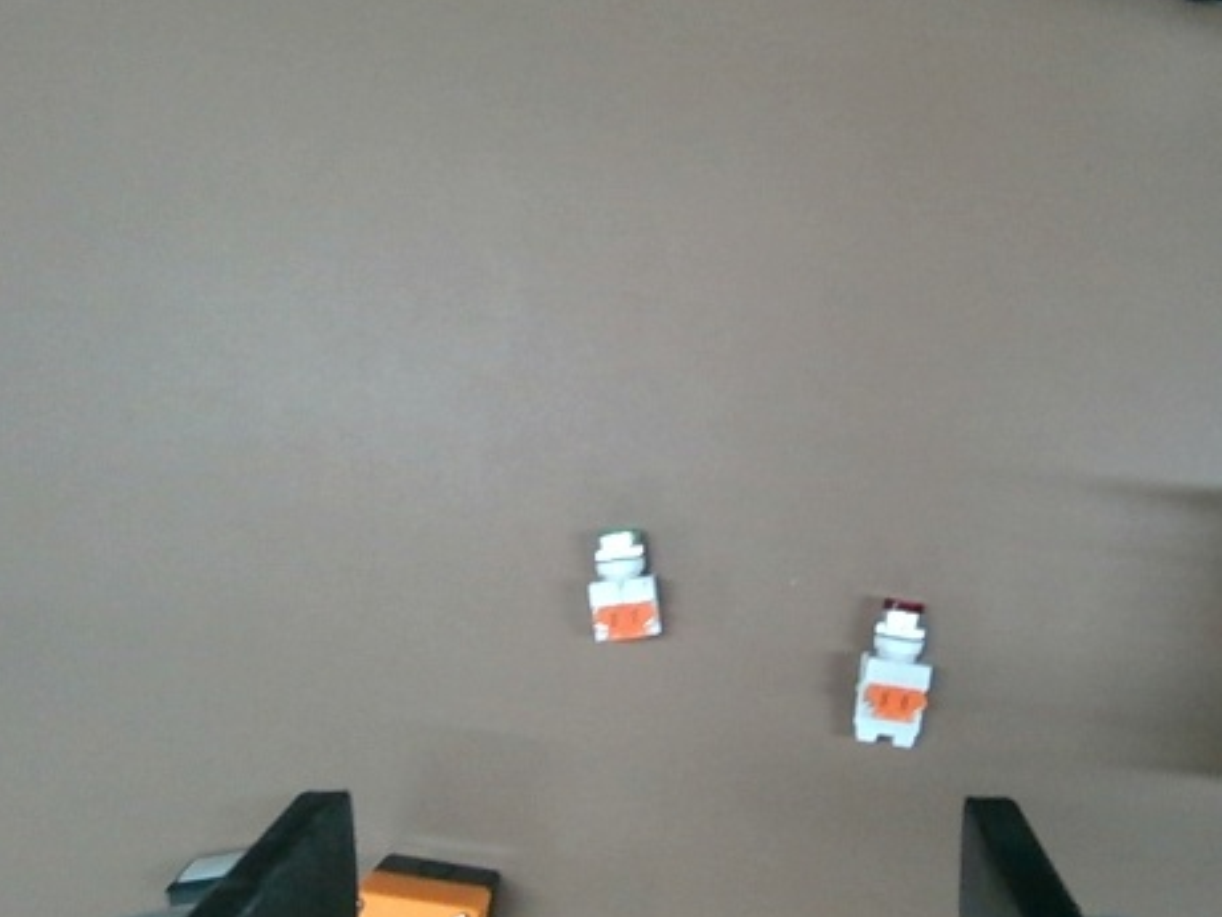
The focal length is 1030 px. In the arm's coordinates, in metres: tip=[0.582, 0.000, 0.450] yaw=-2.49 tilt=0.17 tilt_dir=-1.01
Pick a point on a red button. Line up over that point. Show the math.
Red button: at (893, 684)
Where the gripper would land: (697, 632)
Offset right in the image ~ 0.112 m
Offset up in the image ~ -0.029 m
Image right, in the arm's axes = (cos(yaw), sin(yaw)) = (cos(-2.49), sin(-2.49)) = (-0.795, -0.606)
Image up, in the arm's axes = (-sin(yaw), cos(yaw)) = (0.606, -0.795)
Move = offset right * image right + offset up * image up = 0.112 * (-0.795, -0.606) + (-0.029) * (0.606, -0.795) = (-0.107, -0.045) m
Target = tip + move = (0.582, 0.000) + (-0.107, -0.045) = (0.475, -0.045) m
Distance to move = sqrt((-0.107)**2 + (-0.045)**2) = 0.116 m
Already lined up (within 0.02 m)? 0.116 >= 0.02, so no
